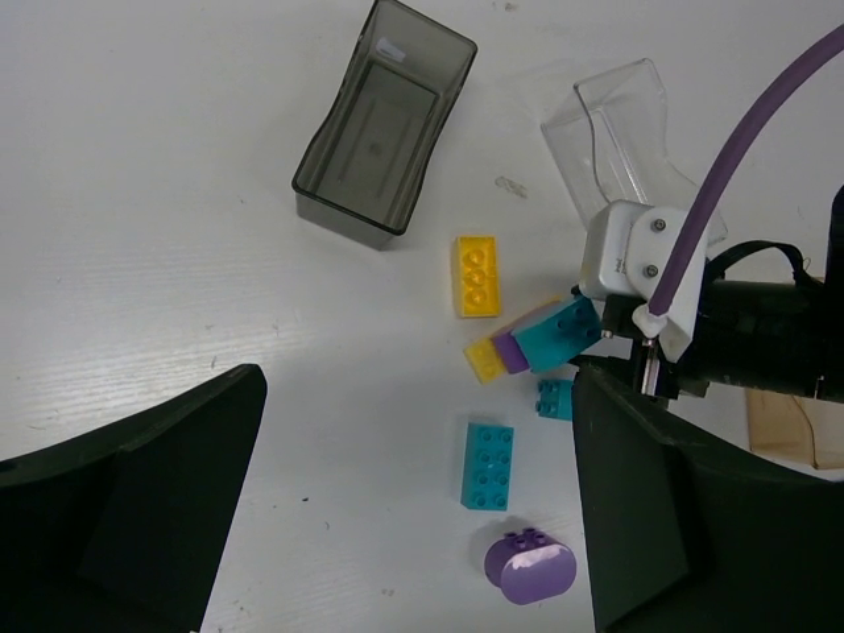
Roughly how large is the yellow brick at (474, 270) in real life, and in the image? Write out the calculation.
Real span ≈ 6.3 cm
Edge pixels: (472, 237), (478, 317)
Span in pixels = √((478 - 472)² + (317 - 237)²) = 80 px
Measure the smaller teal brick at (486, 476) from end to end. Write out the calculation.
Real span ≈ 6.2 cm
Edge pixels: (483, 510), (491, 426)
Span in pixels = √((491 - 483)² + (510 - 426)²) = 84 px
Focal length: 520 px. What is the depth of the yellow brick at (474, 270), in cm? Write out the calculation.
Distance = focal length × real span / span in pixels = 520 × 6.3 / 80 = 41.0 cm
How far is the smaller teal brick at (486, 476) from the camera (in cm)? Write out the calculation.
Distance = focal length × real span / span in pixels = 520 × 6.2 / 84 = 38.4 cm
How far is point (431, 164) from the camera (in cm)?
42.6
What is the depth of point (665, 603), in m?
0.084
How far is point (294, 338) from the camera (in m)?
0.384
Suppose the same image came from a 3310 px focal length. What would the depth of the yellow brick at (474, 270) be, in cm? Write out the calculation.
Distance = focal length × real span / span in pixels = 3310 × 6.3 / 80 = 260.7 cm
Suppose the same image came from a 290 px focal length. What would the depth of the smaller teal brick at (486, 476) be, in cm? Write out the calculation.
Distance = focal length × real span / span in pixels = 290 × 6.2 / 84 = 21.4 cm
